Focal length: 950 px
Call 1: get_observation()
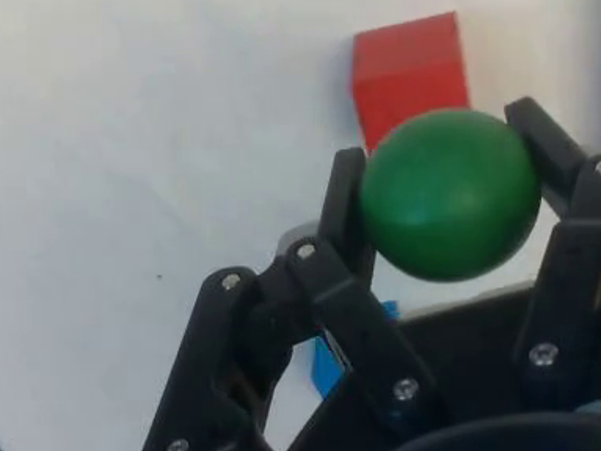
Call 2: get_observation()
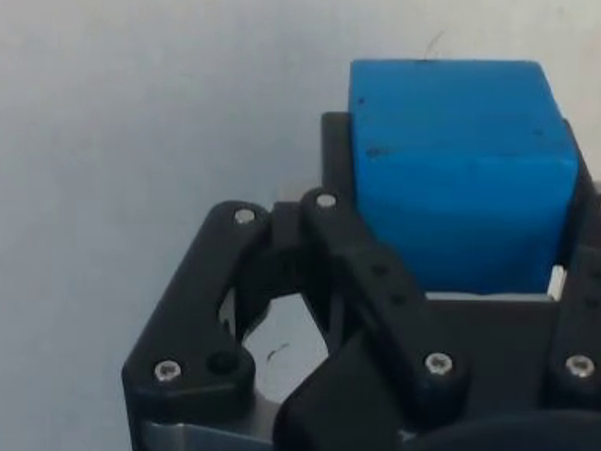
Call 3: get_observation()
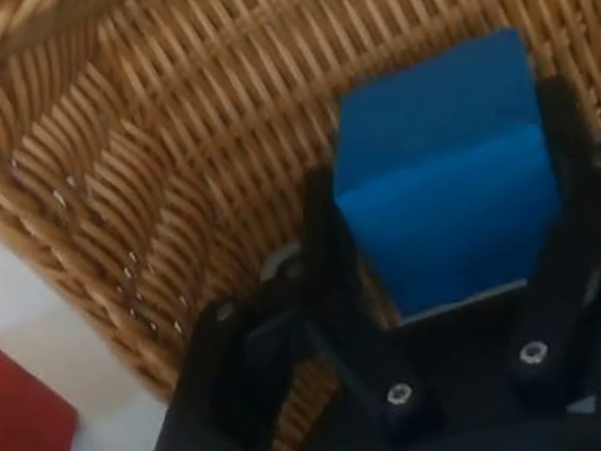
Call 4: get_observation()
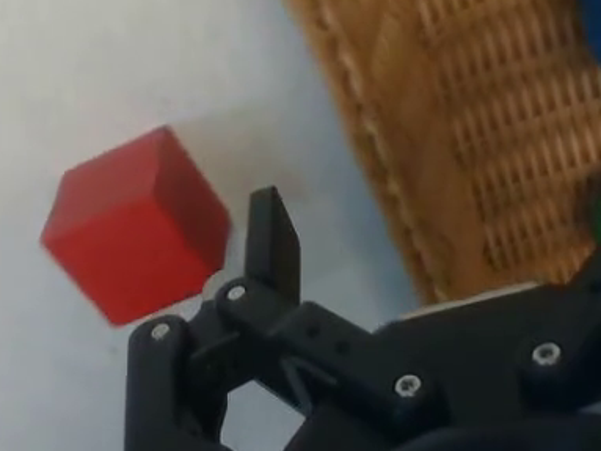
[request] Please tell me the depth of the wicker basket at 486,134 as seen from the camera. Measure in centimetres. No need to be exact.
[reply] about 36 cm
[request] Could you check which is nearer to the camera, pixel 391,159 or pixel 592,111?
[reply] pixel 391,159
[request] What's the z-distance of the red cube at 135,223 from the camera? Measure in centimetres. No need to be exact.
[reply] about 34 cm
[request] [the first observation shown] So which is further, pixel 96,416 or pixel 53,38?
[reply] pixel 96,416
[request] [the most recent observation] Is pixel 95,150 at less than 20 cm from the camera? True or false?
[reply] false
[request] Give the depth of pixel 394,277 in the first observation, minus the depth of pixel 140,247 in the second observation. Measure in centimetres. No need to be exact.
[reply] 10 cm
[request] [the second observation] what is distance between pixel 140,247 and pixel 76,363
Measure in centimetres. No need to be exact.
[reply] about 8 cm
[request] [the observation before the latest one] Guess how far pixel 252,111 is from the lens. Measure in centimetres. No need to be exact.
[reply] about 28 cm
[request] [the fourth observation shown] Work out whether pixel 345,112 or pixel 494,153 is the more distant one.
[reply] pixel 494,153
